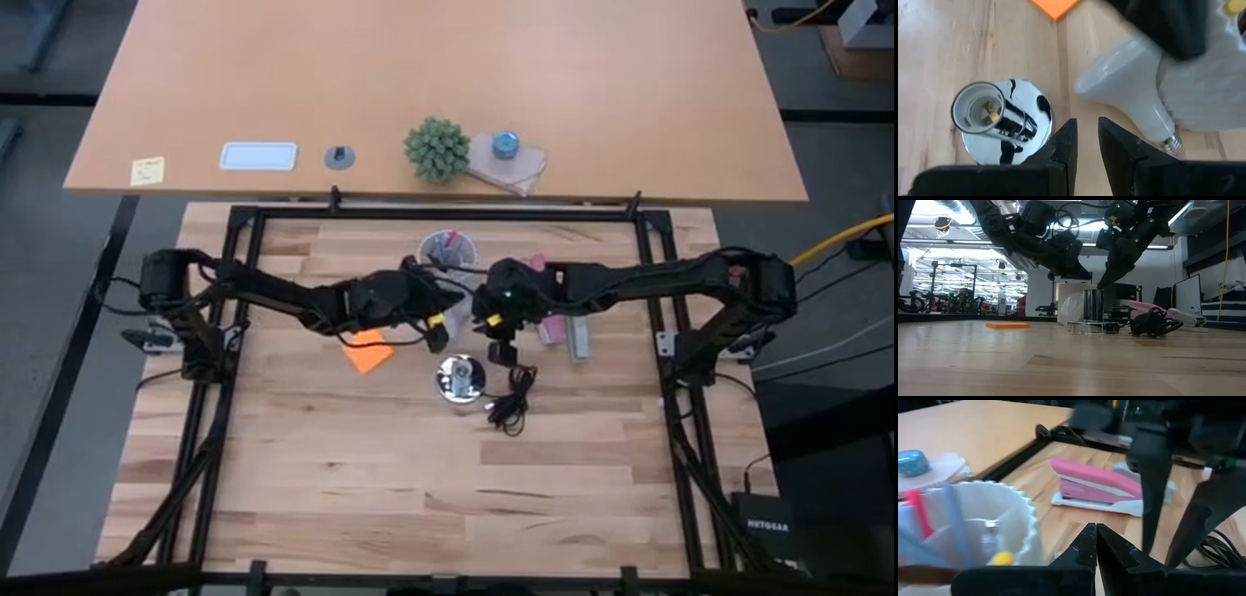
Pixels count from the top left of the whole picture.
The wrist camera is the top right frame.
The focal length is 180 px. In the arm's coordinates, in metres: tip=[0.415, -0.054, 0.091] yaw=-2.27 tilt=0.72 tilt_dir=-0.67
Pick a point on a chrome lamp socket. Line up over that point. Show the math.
Chrome lamp socket: pixel (985, 111)
Spot straight below the gripper: (1083, 143)
Error right in the picture ≈ -0.085 m
Error up in the picture ≈ 0.020 m
Picture right, in the arm's axes = (cos(yaw), sin(yaw)) = (cos(-2.27), sin(-2.27)) = (-0.644, -0.765)
Picture up, in the arm's axes = (-sin(yaw), cos(yaw)) = (0.765, -0.644)
Move = error right * picture right + error up * picture up = -0.085 * (-0.644, -0.765) + 0.020 * (0.765, -0.644) = (0.070, 0.052) m
Goal = tip + move = (0.415, -0.054) + (0.070, 0.052) = (0.485, -0.002) m
Distance to move = sqrt(0.070^2 + 0.052^2) = 0.087 m
Already lined up (within 0.02 m)? 0.087 >= 0.02, so no
